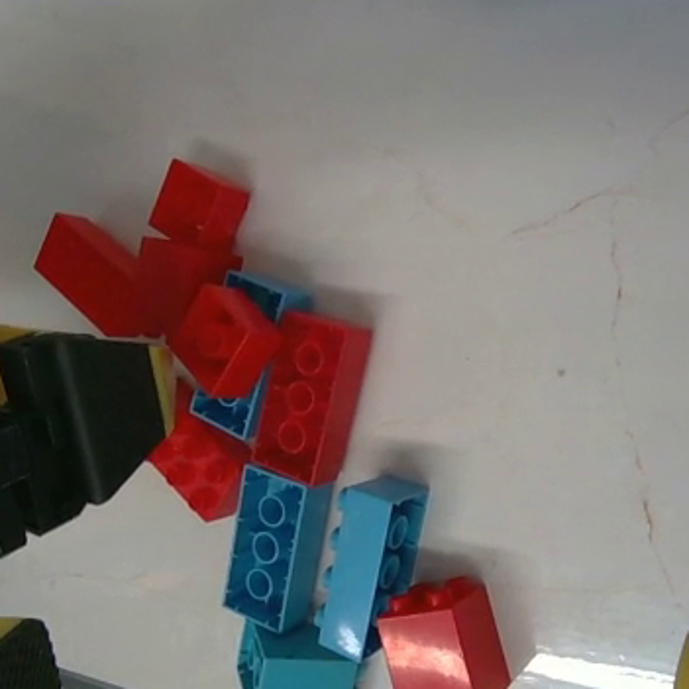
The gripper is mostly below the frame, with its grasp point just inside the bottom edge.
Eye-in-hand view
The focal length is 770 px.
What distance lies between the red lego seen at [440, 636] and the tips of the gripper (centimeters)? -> 18.3 cm
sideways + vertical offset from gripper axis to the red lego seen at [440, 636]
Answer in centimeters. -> right: 2.8 cm, down: 12.6 cm
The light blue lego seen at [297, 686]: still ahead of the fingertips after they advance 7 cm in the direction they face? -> yes
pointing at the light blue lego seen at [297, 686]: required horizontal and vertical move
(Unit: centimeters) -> left: 2.4 cm, down: 16.9 cm
